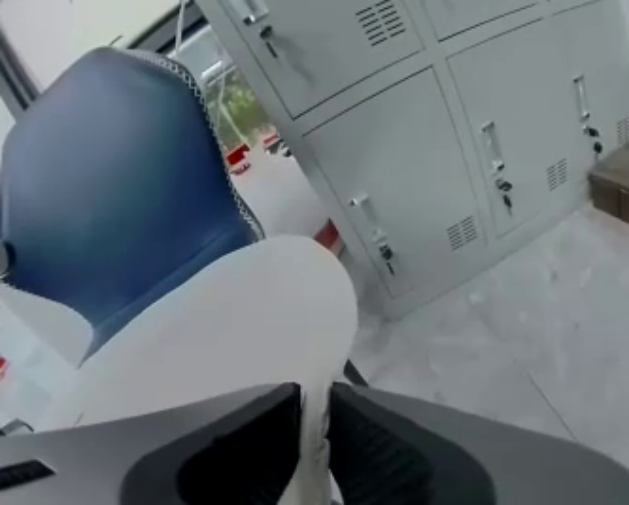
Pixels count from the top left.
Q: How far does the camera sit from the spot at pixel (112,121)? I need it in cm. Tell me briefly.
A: 34.0cm or so.
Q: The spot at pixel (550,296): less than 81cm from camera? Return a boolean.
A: True
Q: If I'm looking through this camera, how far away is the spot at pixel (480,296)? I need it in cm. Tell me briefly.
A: Maybe 63.7cm.
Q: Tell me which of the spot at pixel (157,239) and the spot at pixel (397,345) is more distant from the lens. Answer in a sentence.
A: The spot at pixel (397,345) is further.
